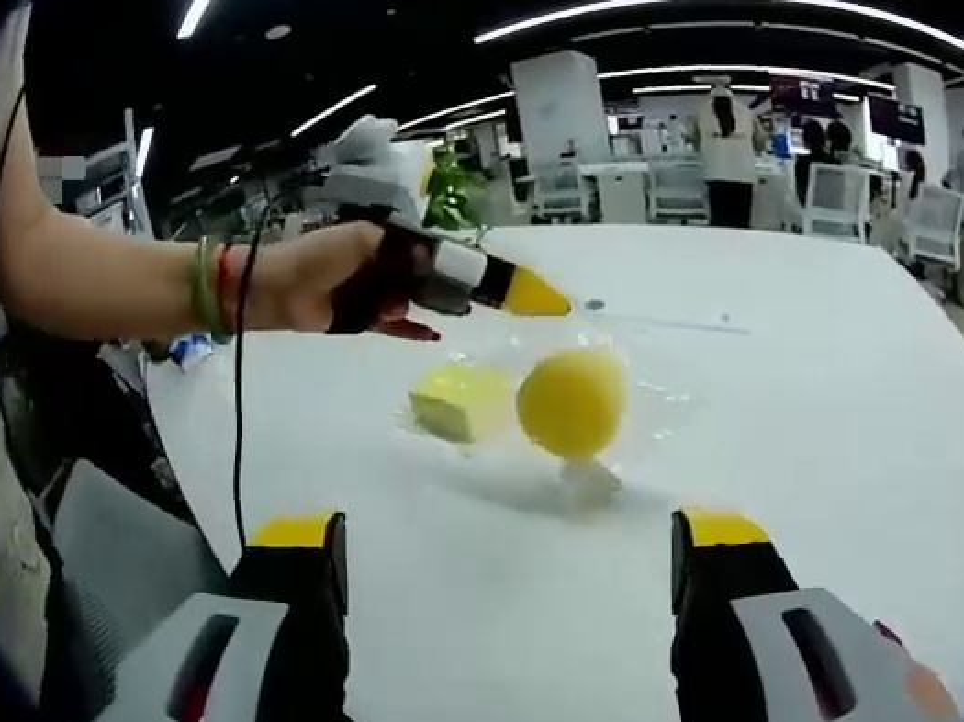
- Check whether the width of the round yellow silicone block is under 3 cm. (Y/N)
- N
